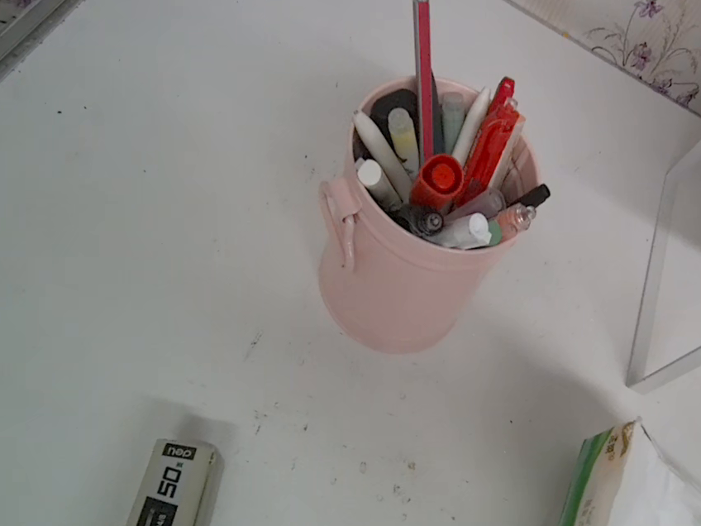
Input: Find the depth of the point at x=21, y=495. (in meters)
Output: About 0.28 m
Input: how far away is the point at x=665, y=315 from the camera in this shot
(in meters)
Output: About 0.38 m
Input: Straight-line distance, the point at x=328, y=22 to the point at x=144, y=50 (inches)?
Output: About 5 in
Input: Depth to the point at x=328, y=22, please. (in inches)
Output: About 18 in
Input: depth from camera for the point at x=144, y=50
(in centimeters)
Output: About 40 cm
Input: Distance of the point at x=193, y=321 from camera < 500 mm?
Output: Yes
